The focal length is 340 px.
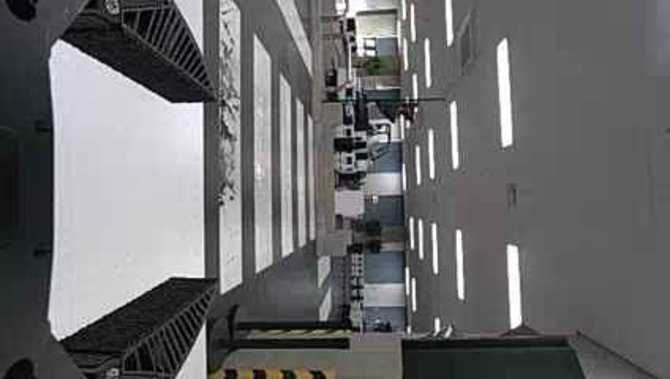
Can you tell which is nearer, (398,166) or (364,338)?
(364,338)

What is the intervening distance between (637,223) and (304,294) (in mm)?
4201

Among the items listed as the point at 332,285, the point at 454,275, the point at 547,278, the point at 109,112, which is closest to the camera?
the point at 109,112

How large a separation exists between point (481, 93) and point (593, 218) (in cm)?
288.1

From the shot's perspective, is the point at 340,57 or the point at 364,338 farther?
the point at 340,57

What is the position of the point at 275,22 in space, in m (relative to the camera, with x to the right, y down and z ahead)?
(-0.757, -1.938, 4.003)

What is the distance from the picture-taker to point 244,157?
290.6 centimetres

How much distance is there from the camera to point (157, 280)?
1.552 ft

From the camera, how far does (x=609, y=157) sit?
235.7cm

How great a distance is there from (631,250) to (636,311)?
1.258 feet

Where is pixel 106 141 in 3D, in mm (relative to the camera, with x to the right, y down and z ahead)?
(-267, -54, 389)

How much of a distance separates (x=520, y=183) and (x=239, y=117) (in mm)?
2981

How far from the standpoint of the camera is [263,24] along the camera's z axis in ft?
11.57

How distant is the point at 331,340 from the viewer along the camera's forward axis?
7.065ft

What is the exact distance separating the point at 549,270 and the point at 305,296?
11.266 feet

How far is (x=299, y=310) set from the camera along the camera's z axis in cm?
488.6

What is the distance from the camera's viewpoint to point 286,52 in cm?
450.6

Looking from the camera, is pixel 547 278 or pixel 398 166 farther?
pixel 398 166

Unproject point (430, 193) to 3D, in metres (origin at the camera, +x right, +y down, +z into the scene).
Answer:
(2.340, 0.141, 8.913)

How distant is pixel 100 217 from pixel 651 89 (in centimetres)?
272.3

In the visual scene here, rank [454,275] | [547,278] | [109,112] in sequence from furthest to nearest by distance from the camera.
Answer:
[454,275]
[547,278]
[109,112]

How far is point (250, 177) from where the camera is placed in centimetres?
304.1

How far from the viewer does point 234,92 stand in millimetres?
2730
